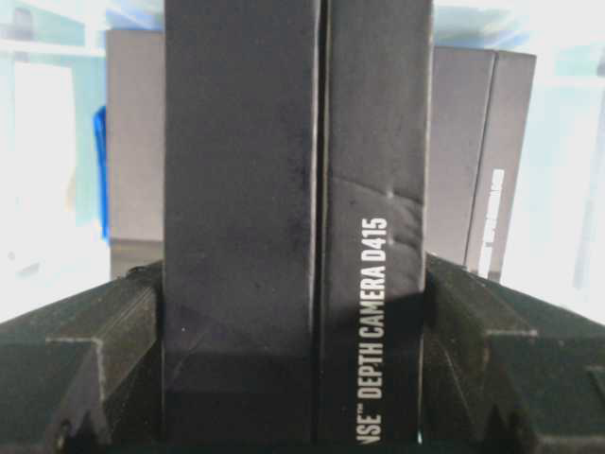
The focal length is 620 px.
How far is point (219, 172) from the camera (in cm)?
12.1
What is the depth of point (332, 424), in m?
0.129
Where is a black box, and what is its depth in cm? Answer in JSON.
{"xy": [379, 40], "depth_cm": 12.1}
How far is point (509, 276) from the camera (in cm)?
43.3
